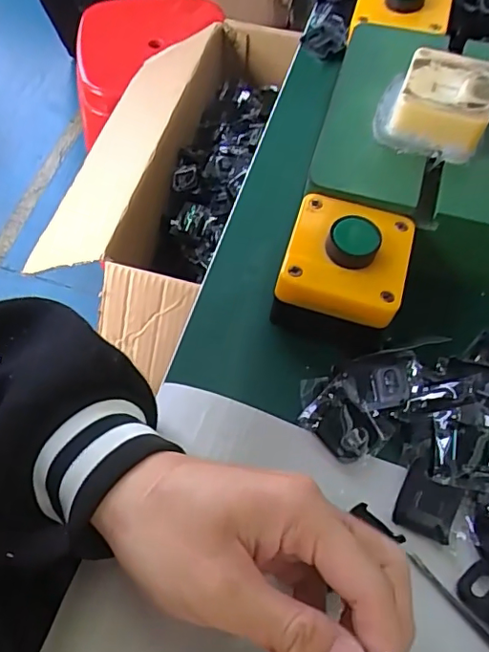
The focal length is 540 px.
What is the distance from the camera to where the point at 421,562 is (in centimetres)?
27.4

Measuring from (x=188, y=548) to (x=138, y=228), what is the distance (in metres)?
0.538

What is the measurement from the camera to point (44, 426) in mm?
230

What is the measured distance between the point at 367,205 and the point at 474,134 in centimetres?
7.2

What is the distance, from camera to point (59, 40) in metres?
1.447

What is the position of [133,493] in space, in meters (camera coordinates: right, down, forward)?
(-0.043, 0.065, 0.202)

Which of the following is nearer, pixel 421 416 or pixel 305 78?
pixel 421 416

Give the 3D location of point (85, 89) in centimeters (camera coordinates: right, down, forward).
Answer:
(-26.4, -38.8, 90.7)

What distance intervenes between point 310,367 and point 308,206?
9.5cm

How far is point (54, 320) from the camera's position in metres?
0.273

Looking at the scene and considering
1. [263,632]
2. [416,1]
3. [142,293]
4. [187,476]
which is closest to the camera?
[263,632]

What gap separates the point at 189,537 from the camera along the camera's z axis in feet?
0.628

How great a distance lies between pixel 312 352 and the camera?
328mm

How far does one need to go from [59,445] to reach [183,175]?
22.74 inches

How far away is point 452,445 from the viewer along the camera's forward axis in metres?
0.290

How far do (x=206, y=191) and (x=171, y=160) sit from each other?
6.1 cm

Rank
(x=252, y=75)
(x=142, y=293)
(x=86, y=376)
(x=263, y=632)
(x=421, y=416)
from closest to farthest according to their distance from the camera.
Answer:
(x=263, y=632)
(x=86, y=376)
(x=421, y=416)
(x=142, y=293)
(x=252, y=75)

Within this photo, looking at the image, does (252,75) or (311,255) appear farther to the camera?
(252,75)

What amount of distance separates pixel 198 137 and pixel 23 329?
23.07 inches

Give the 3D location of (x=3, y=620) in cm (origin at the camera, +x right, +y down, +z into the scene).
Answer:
(-13.6, 16.6, 28.4)

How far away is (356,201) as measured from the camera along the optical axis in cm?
32.5

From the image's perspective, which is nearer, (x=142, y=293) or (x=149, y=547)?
(x=149, y=547)

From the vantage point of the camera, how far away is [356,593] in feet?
0.623
